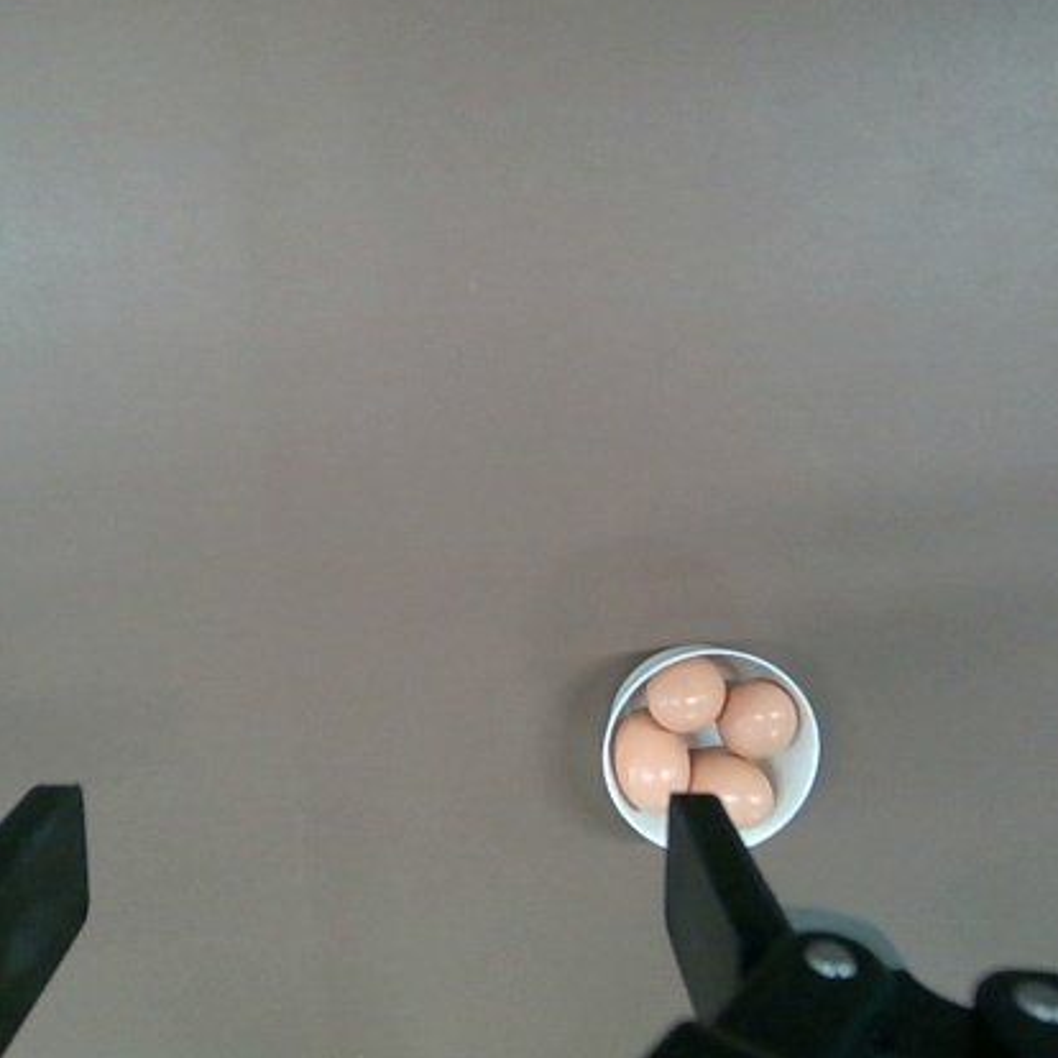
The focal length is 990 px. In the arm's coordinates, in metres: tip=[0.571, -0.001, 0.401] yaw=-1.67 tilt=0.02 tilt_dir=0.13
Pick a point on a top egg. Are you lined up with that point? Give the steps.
Top egg: pixel (686, 693)
Where the gripper would land: (428, 488)
Offset right in the image: about 0.138 m
Offset up in the image: about -0.108 m
Image right, in the arm's axes = (cos(yaw), sin(yaw)) = (cos(-1.67), sin(-1.67)) = (-0.099, -0.995)
Image up, in the arm's axes = (-sin(yaw), cos(yaw)) = (0.995, -0.099)
Move = offset right * image right + offset up * image up = 0.138 * (-0.099, -0.995) + (-0.108) * (0.995, -0.099) = (-0.121, -0.127) m
Target = tip + move = (0.571, -0.001) + (-0.121, -0.127) = (0.450, -0.128) m
Length of the move = sqrt((-0.121)^2 + (-0.127)^2) = 0.175 m
Lined up (within 0.02 m)? 0.175 >= 0.02, so no
